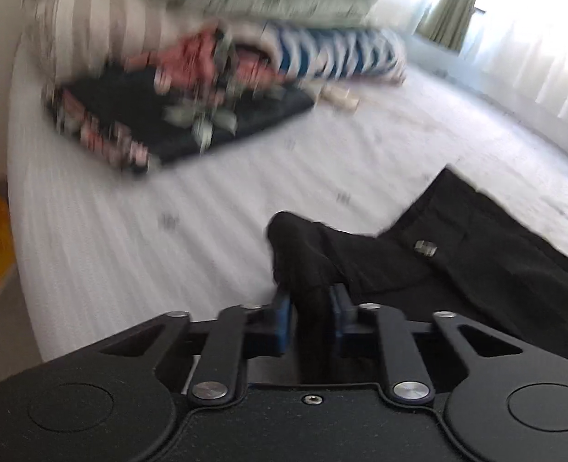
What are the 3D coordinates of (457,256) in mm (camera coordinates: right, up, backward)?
(141, -23, -255)

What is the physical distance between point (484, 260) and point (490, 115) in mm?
1113

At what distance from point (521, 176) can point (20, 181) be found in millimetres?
772

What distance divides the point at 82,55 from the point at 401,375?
1.396 feet

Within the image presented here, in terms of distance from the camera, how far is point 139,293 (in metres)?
0.170

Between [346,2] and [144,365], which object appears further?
[346,2]

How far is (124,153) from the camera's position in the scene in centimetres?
22.9

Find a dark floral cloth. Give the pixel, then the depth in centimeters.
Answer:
(176, 115), 28.8 centimeters

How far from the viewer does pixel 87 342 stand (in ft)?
0.456

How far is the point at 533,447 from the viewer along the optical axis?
3.6cm

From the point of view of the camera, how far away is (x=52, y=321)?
140mm

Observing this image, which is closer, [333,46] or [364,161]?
[364,161]

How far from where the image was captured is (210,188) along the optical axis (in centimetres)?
25.6

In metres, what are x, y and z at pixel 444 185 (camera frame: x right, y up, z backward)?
(0.172, 0.047, -0.340)

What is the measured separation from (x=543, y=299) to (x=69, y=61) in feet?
1.782

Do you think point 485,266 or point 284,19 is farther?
point 284,19

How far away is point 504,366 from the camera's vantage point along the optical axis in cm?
6.0

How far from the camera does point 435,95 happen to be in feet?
3.054
